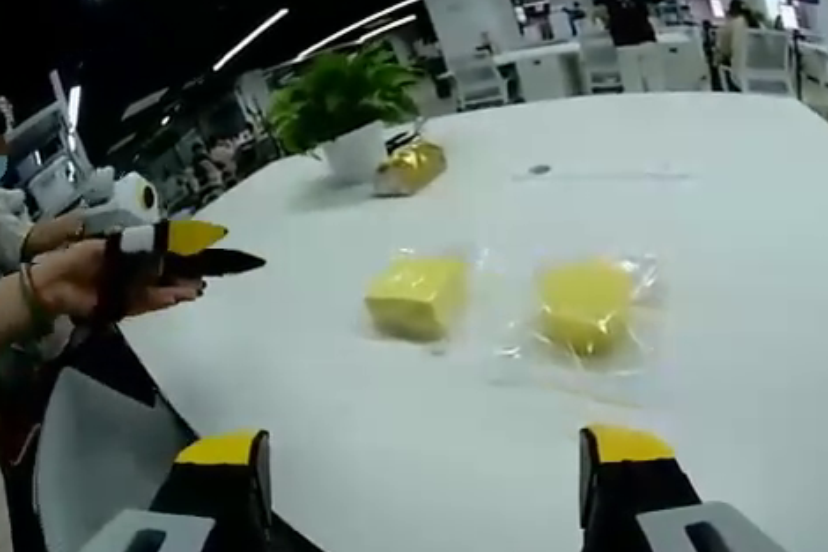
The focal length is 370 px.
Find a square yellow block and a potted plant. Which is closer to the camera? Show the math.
Square yellow block: pixel (414, 298), depth ≈ 34.3 cm
Potted plant: pixel (337, 108), depth ≈ 72.8 cm
Comparison: 34.3 < 72.8
Closer: square yellow block
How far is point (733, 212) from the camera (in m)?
0.331
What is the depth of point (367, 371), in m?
0.345
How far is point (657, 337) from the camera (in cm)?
25.6
